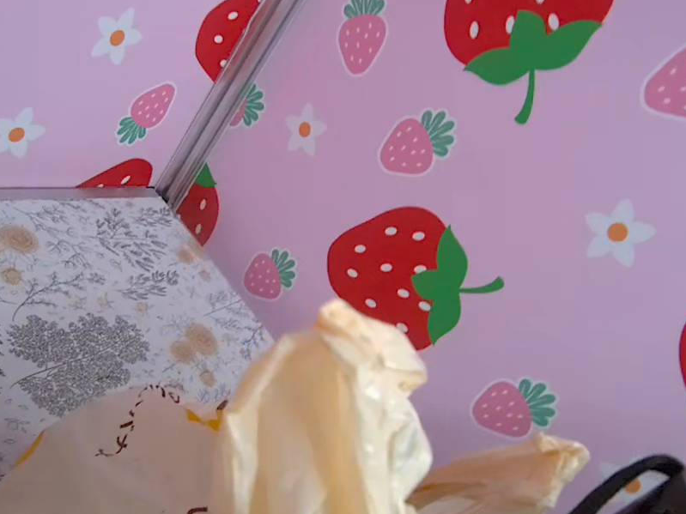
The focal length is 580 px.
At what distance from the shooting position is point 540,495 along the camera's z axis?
15.6 cm

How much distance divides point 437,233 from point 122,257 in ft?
1.250

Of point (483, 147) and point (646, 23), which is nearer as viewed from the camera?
point (646, 23)

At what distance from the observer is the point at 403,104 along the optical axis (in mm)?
721

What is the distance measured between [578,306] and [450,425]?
0.674 ft

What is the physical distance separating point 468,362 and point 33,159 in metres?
0.564

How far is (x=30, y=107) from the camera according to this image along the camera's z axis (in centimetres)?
60.0

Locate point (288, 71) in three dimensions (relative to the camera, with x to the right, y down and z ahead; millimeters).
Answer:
(-79, -233, 789)

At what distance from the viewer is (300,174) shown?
2.604 feet

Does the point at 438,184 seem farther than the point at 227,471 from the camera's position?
Yes

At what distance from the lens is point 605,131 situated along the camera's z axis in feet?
2.068

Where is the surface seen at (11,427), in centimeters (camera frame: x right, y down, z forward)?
(-26.5, 12.7, 42.9)

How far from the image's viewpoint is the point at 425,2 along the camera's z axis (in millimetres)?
701

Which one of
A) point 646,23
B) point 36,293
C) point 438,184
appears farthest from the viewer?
point 438,184

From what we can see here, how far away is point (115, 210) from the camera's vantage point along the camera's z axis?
0.723 m

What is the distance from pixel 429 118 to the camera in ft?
2.327

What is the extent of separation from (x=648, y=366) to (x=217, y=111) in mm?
614

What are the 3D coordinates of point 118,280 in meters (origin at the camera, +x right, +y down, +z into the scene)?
(-0.258, 0.026, 0.633)

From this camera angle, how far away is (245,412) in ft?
0.307

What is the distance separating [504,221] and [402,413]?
0.607 m

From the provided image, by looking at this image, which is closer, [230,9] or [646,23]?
[646,23]

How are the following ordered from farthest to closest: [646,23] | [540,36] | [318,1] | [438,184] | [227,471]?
[318,1], [438,184], [540,36], [646,23], [227,471]

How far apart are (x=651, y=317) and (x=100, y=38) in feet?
2.111
